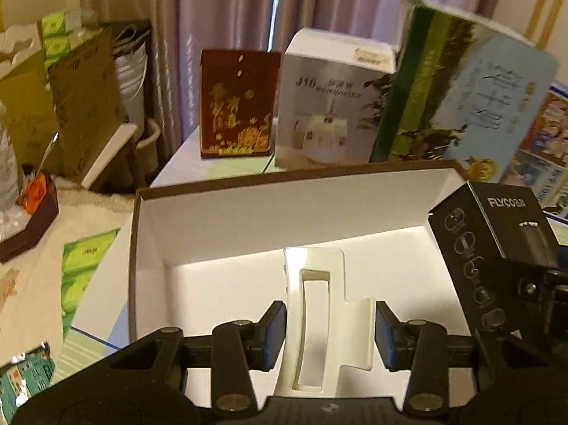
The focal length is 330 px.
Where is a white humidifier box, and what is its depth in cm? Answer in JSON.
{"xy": [334, 103], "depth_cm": 38.9}
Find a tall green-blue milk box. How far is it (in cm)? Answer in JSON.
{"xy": [462, 95], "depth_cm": 35.8}
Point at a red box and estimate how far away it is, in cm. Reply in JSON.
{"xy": [237, 103], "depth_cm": 40.4}
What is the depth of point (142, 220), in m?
0.252
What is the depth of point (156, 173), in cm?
140.8
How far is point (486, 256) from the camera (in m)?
0.166
